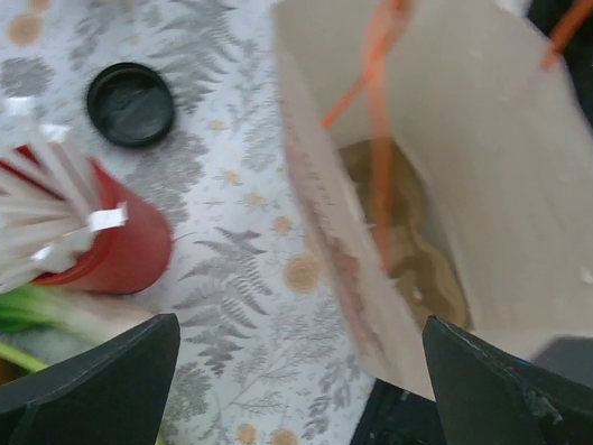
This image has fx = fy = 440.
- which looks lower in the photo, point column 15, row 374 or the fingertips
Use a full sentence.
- In the photo, point column 15, row 374 appears lower than the fingertips.
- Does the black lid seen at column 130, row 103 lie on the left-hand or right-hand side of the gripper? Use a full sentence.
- Relative to the gripper, the black lid seen at column 130, row 103 is on the left.
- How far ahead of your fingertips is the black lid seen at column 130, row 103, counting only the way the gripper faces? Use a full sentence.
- Ignoring sideways offset, the black lid seen at column 130, row 103 is ahead of the fingertips along the gripper's axis by 35.9 cm.
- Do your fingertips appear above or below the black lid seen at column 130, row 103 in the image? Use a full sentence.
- The fingertips appear below the black lid seen at column 130, row 103 in the image.
